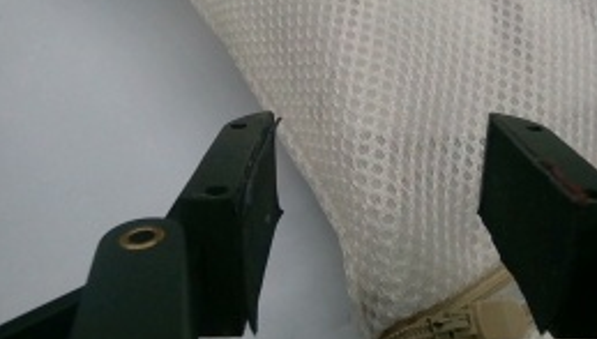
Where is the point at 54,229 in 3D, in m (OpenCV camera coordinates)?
(-0.083, 0.020, 0.177)

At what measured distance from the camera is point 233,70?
9.04 inches

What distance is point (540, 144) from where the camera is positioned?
3.42 inches

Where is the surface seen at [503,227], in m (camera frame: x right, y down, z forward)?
(0.039, 0.011, 0.094)

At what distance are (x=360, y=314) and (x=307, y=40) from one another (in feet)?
0.28

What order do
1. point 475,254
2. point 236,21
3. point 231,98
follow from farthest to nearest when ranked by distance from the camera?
point 231,98 → point 236,21 → point 475,254

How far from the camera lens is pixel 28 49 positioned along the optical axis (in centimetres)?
24.8

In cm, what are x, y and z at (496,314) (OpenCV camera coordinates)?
(4.7, 3.4, 11.7)

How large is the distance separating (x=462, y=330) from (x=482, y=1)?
10.9 cm

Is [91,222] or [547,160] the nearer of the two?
[547,160]

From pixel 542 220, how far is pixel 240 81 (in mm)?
167

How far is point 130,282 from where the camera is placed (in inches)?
2.54

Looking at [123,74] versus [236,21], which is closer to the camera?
[236,21]

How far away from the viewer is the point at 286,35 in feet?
0.53

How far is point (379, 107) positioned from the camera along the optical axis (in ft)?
0.49

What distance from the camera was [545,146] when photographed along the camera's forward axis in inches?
3.40

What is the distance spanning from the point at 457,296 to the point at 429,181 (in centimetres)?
3.1

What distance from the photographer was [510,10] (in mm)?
166

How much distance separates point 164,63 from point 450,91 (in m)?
0.14

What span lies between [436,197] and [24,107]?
0.592ft

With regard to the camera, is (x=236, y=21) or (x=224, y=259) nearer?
(x=224, y=259)

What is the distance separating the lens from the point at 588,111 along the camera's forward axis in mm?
162

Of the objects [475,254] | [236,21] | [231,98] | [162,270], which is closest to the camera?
[162,270]
